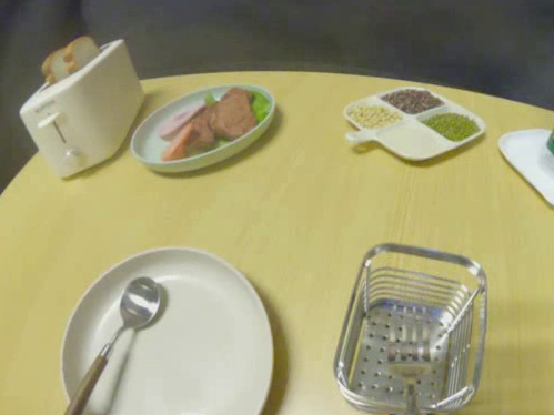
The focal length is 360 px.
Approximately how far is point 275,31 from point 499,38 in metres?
0.435

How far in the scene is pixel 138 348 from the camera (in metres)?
0.302

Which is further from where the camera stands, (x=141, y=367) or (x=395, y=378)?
(x=141, y=367)

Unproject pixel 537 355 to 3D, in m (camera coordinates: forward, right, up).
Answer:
(0.220, 0.211, -0.140)

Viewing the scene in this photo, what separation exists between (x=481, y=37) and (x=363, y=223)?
485mm

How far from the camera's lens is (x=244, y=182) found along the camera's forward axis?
44.7cm

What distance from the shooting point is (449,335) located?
0.245 m

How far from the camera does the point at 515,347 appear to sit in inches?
9.11

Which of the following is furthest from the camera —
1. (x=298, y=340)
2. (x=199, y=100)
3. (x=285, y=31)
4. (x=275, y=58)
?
(x=275, y=58)

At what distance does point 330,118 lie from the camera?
535mm

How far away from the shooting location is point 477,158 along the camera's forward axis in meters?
0.420

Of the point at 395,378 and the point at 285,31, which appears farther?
the point at 285,31

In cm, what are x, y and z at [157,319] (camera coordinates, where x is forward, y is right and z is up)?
(31.8, -12.0, -10.8)

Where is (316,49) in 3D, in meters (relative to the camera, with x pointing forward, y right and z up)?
(0.698, 0.048, 0.379)

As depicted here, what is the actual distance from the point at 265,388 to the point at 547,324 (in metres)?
0.253

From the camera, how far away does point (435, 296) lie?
0.846ft

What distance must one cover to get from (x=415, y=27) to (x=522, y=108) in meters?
0.264

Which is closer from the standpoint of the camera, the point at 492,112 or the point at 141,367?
the point at 141,367

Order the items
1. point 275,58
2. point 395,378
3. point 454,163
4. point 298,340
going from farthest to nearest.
point 275,58
point 454,163
point 298,340
point 395,378

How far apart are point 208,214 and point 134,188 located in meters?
0.147

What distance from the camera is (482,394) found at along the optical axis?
210mm

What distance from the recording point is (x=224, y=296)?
0.316m

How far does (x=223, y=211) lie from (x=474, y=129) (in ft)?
1.154
